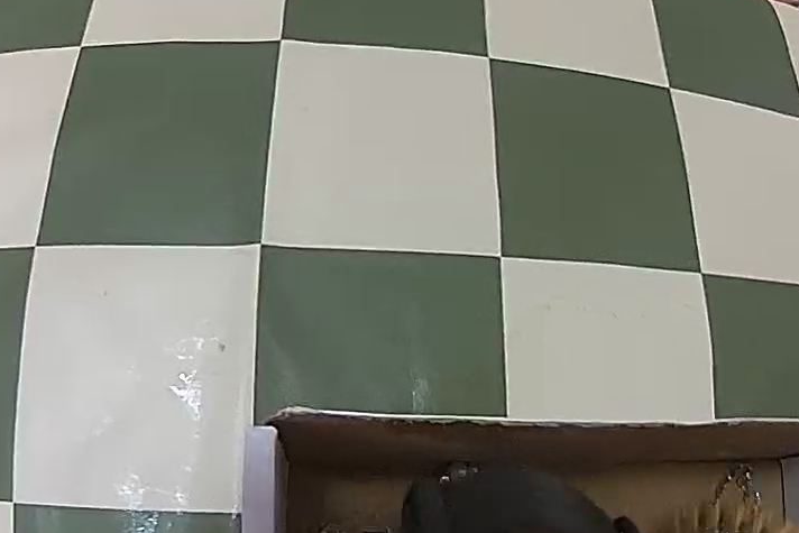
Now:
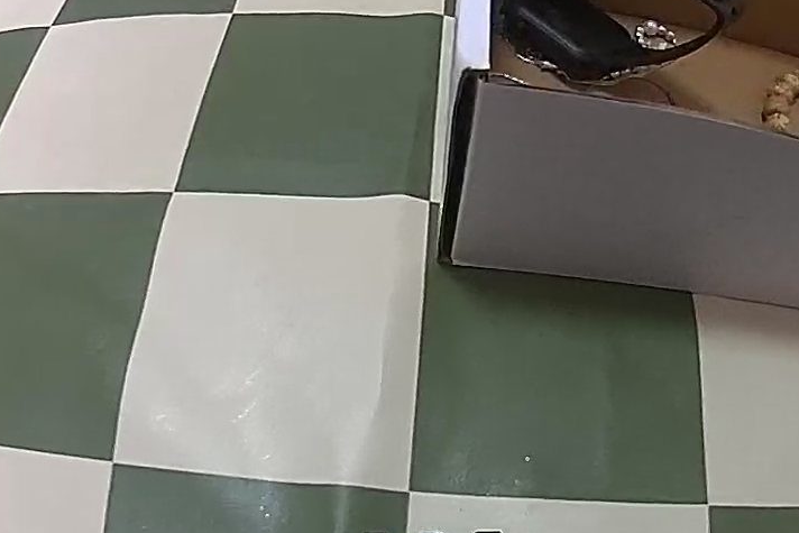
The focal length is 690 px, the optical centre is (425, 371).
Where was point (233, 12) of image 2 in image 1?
[13, 504]
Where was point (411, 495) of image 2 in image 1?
out of view
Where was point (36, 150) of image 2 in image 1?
out of view
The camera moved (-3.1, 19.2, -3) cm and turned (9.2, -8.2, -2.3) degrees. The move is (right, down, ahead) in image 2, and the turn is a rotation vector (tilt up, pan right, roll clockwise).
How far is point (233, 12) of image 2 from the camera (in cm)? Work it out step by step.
Match in image 1: (13, 504)
Lens distortion: too large to triangulate
Depth ~ 21.4 cm
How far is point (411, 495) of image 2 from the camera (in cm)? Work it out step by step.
Match in image 1: out of view, so can't triangulate
Depth ~ 16.0 cm
